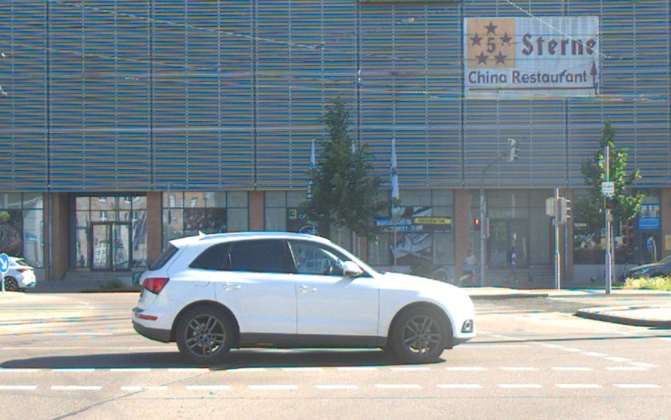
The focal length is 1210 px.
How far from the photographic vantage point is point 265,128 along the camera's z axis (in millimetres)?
62712

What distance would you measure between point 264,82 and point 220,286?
158ft

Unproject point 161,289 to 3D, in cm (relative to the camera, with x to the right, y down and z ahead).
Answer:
(-220, 96, 1526)

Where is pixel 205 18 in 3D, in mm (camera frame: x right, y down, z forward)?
(-6751, -9467, 62995)

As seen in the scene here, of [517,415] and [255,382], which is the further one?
[255,382]

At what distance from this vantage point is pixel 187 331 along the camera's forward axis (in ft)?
50.5

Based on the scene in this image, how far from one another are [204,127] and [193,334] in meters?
48.0

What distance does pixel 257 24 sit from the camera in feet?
206

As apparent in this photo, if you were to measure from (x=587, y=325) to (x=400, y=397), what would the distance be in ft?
37.1

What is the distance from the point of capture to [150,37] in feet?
207

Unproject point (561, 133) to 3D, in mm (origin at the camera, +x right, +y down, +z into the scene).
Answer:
(11657, -3726, 62614)

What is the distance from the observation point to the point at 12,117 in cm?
6286

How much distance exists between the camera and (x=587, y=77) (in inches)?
2466

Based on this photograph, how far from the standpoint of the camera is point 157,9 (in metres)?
63.1

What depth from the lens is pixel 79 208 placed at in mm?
65329

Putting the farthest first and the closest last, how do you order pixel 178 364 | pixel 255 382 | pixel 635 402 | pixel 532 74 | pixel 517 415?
pixel 532 74
pixel 178 364
pixel 255 382
pixel 635 402
pixel 517 415

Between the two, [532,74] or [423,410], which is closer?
[423,410]

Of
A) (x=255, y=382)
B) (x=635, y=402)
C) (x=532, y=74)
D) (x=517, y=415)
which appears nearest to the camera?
(x=517, y=415)

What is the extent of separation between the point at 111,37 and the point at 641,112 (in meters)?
27.7

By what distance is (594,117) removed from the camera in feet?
206

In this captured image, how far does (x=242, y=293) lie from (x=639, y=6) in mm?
51455

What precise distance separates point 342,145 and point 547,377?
130ft

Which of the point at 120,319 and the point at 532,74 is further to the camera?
the point at 532,74
